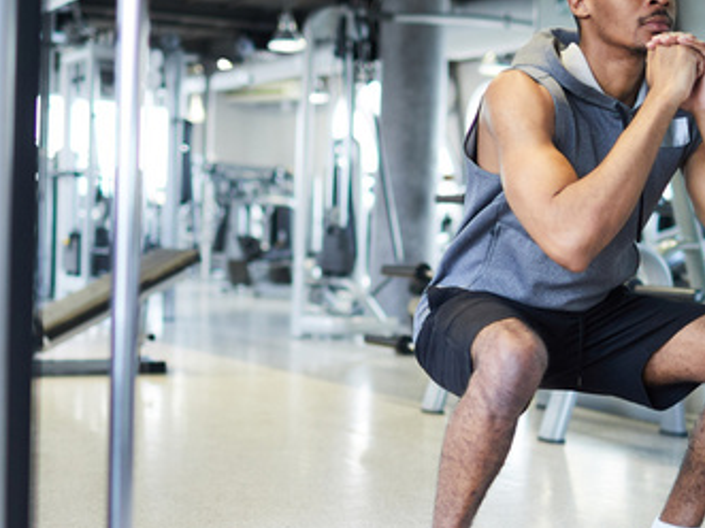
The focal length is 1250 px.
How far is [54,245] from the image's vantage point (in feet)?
27.0

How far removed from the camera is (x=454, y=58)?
46.5ft

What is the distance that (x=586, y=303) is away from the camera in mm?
2016

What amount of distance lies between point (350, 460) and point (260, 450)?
0.29 meters

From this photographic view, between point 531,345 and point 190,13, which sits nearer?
point 531,345

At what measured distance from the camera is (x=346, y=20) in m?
8.03

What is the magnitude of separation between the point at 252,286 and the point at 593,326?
35.8 feet

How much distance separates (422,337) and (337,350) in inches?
188

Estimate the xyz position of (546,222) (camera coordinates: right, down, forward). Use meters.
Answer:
(0.27, -0.06, 1.77)

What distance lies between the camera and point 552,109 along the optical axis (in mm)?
1895

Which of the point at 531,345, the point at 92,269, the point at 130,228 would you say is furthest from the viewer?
the point at 92,269

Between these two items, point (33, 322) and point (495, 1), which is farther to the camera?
point (495, 1)

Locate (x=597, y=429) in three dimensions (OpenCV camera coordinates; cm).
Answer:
(80, 54, 409)

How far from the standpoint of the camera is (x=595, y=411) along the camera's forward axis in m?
4.49

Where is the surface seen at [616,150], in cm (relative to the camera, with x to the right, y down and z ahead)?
(37, -16, 177)

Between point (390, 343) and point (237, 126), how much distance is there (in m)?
15.5

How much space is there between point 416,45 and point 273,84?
915 cm

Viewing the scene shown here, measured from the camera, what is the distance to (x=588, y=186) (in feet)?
5.76

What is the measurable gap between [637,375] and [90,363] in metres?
3.73

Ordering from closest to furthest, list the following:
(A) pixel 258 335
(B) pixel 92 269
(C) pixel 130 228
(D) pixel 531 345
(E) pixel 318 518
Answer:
(C) pixel 130 228, (D) pixel 531 345, (E) pixel 318 518, (A) pixel 258 335, (B) pixel 92 269

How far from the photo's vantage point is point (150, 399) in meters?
4.56

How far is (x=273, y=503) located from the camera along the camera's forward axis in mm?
2795

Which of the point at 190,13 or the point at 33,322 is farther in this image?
the point at 190,13
